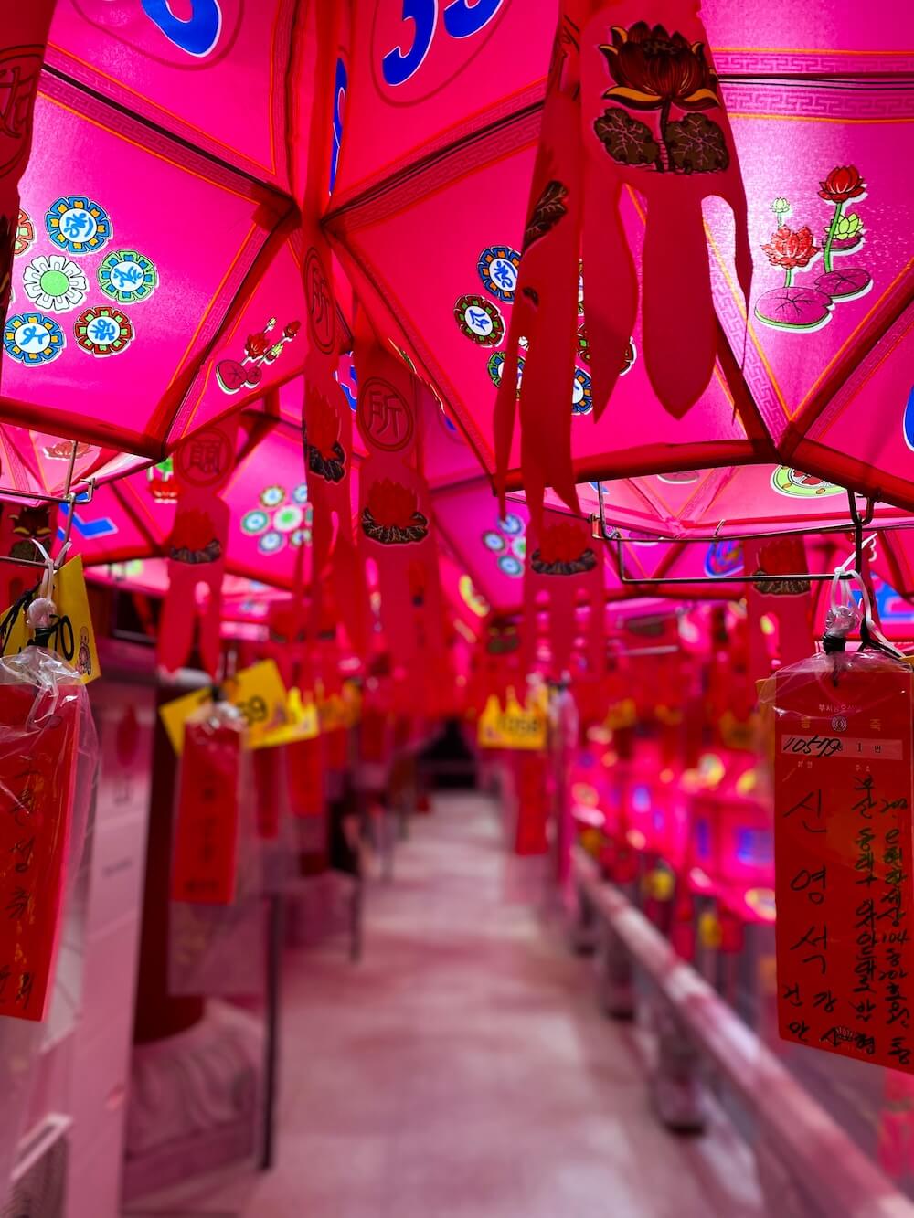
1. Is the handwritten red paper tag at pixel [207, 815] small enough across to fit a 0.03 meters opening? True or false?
False
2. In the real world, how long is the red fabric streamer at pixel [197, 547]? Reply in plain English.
The actual length of the red fabric streamer at pixel [197, 547] is close to 0.23 meters.
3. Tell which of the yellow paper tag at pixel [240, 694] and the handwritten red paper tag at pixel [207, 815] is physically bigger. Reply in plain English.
If the handwritten red paper tag at pixel [207, 815] and the yellow paper tag at pixel [240, 694] were placed side by side, the bigger would be the handwritten red paper tag.
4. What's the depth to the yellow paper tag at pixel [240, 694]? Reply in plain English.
Judging by eye, the yellow paper tag at pixel [240, 694] is 1.38 meters from the camera.
